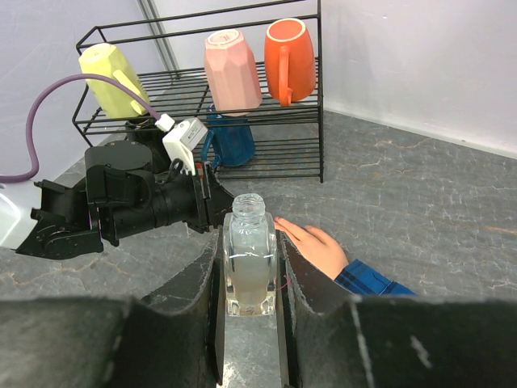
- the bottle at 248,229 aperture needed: 20 millimetres
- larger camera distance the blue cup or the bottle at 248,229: the blue cup
